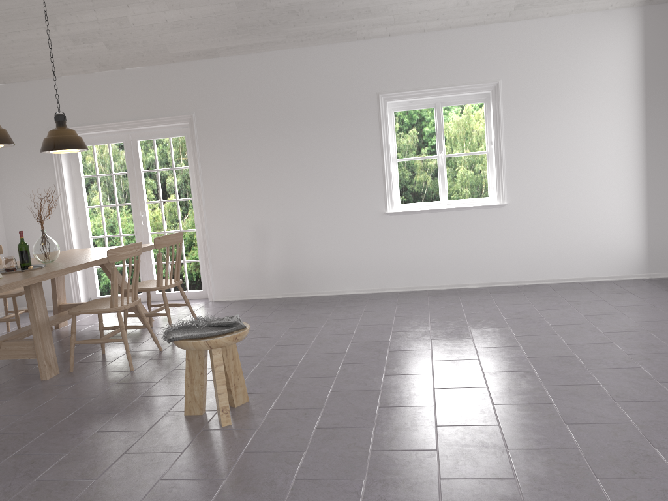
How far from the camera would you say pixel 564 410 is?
9.54 ft

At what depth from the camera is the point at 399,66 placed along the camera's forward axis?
5.91 metres

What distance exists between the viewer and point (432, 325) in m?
4.72

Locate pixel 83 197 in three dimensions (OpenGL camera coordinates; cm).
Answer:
(-294, 62, -681)

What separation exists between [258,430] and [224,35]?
4334 mm

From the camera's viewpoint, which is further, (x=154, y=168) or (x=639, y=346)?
(x=154, y=168)

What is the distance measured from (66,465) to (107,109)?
15.3ft

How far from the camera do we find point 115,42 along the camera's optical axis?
6000mm

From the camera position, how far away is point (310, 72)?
19.8ft

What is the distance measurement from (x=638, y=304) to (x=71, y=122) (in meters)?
6.05

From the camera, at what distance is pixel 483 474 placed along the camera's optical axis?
2.37 metres

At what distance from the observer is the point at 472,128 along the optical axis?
6.09 metres

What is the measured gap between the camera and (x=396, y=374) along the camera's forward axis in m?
3.65

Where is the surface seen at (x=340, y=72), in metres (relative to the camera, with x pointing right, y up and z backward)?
(0.06, 1.84, -6.00)

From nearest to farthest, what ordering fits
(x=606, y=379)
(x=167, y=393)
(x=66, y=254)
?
(x=606, y=379)
(x=167, y=393)
(x=66, y=254)

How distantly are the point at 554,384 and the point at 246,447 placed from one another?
1.74 meters

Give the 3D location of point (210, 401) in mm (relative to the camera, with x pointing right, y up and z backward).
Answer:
(-736, -900, -3446)

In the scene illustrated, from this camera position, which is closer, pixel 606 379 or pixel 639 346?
pixel 606 379

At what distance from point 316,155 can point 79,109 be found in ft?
8.99

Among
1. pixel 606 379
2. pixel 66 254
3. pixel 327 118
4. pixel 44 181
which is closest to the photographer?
pixel 606 379

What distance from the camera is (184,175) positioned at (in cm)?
662

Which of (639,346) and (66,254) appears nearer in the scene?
(639,346)

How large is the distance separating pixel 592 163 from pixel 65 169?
5750 mm
